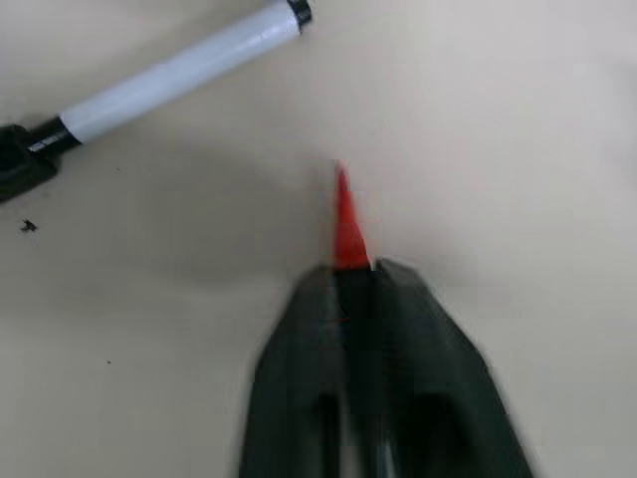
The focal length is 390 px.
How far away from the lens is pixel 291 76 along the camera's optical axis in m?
0.114

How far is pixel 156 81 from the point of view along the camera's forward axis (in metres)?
0.107

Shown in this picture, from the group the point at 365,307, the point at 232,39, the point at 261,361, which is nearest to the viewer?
the point at 261,361

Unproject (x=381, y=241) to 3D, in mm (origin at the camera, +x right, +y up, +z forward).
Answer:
(18, 0, 113)

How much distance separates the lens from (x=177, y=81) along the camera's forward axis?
0.357ft

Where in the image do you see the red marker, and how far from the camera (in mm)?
(343, 225), 108 mm

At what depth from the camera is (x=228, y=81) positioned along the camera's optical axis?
11.2 centimetres

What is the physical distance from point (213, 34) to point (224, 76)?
12 mm

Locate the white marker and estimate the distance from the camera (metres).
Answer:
(178, 75), 0.108 metres

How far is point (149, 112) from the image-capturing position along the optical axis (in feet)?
0.359

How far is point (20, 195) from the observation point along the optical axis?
0.344 feet

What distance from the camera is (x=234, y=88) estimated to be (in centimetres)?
11.2

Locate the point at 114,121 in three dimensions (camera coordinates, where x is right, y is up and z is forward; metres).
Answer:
(-0.056, 0.033, 0.108)

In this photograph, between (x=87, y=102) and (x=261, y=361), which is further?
(x=87, y=102)

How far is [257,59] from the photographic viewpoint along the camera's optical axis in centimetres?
11.3

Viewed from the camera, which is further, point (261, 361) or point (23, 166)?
point (23, 166)

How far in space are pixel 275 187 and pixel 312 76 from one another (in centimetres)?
3.5
